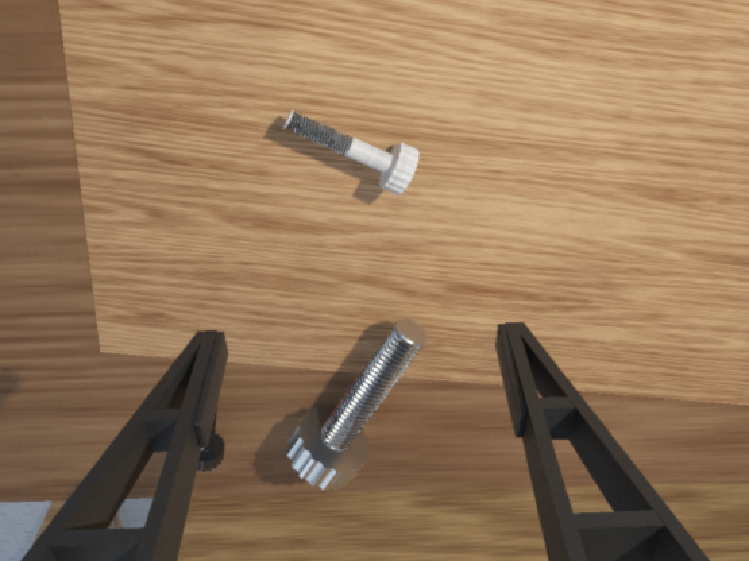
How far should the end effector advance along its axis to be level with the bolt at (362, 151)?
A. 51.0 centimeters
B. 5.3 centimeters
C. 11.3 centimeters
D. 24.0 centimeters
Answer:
C. 11.3 centimeters
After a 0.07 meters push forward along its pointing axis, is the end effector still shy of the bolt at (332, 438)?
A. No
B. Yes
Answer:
B. Yes
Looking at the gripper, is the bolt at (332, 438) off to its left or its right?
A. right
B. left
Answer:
B. left
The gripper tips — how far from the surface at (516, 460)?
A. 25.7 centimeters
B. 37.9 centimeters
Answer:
A. 25.7 centimeters
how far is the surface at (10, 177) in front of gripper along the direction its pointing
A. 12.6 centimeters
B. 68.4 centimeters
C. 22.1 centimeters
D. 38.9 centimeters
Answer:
A. 12.6 centimeters
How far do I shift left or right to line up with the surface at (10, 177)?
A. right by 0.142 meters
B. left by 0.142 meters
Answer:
B. left by 0.142 meters
